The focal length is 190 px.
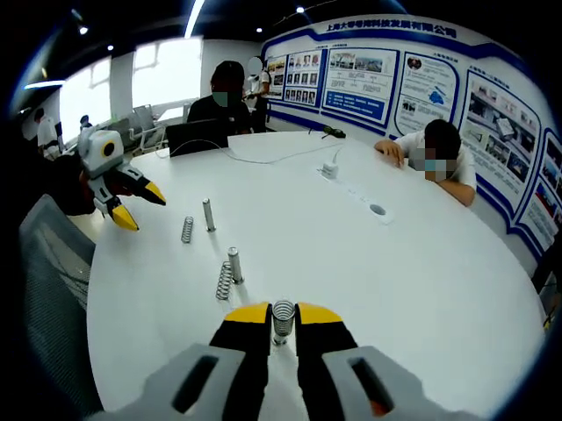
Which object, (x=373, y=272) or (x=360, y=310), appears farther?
(x=373, y=272)

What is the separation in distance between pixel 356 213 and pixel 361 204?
0.150 ft

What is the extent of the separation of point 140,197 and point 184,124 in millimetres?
309

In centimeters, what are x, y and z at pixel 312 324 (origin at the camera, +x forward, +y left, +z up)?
(7.8, -1.4, -5.2)

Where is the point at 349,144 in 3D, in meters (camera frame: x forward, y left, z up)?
(0.877, -0.346, 0.381)

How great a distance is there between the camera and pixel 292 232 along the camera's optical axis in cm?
30.6

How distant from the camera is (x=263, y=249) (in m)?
0.270

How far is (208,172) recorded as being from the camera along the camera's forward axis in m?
0.462

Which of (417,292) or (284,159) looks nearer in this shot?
(417,292)

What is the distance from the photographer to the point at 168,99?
2976 mm

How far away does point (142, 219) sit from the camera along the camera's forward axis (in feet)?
0.946

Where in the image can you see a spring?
(281, 322)

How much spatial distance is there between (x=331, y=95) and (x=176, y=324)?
115.97 inches

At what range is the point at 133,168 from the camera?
23.3 cm

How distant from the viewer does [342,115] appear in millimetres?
2247

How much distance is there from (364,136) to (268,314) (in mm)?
2497

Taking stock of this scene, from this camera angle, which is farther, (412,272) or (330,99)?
(330,99)

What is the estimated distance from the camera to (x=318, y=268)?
9.85 inches
